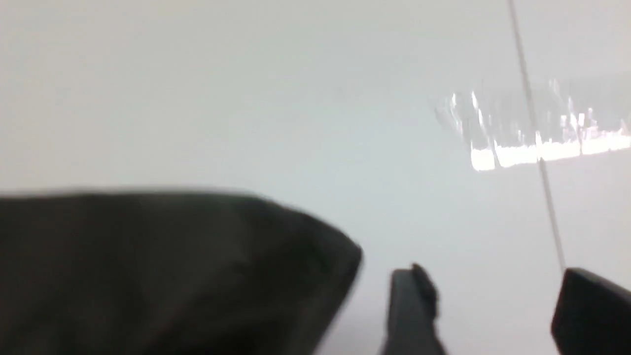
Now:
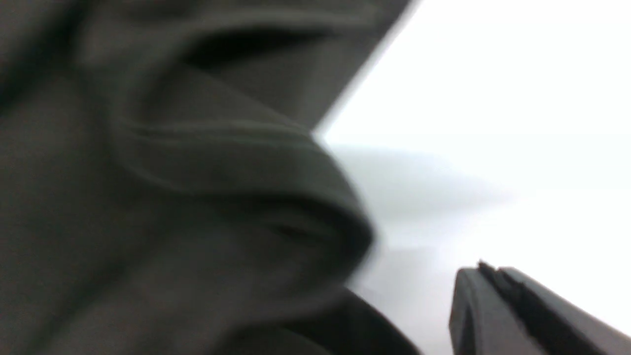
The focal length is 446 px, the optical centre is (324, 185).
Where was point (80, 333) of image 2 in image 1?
out of view
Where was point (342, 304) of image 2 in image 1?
out of view
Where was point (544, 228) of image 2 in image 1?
out of view
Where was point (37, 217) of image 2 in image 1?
out of view
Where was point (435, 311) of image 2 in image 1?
out of view
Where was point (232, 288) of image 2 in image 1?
out of view
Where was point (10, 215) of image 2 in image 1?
out of view
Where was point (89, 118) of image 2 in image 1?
out of view
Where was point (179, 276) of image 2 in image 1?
out of view
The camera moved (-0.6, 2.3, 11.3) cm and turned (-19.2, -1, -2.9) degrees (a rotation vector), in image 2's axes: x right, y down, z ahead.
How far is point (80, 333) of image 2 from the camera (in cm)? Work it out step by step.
In image 1: out of view, so can't triangulate
Estimated depth ≈ 14.8 cm
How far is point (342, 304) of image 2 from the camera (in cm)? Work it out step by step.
In image 1: out of view, so can't triangulate
Estimated depth ≈ 15.8 cm
